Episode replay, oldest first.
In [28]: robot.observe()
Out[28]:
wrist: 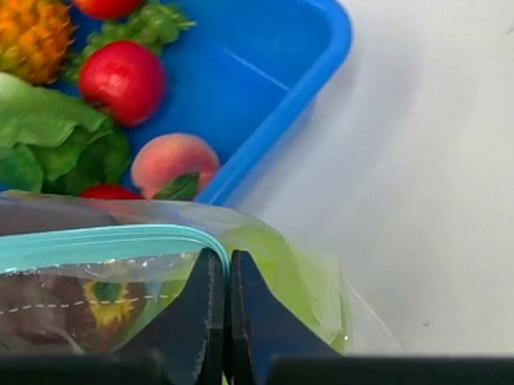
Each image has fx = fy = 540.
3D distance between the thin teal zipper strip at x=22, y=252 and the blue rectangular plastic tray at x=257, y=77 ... 41.2 centimeters.
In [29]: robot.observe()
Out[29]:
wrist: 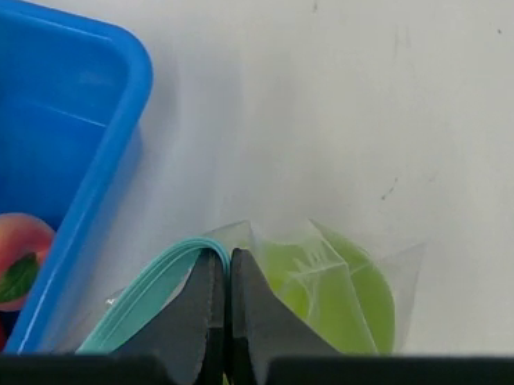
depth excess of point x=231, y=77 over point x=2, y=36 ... 8.9 centimeters.
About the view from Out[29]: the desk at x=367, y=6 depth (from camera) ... 50.7 centimeters.
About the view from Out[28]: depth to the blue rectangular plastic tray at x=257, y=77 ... 54.2 centimeters.
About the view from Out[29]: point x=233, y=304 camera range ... 10.4 centimeters.
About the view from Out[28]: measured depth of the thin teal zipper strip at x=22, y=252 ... 15.8 centimeters.
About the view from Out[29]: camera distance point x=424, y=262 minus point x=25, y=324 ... 12.8 centimeters.
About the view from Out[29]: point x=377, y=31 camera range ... 49.9 centimeters.
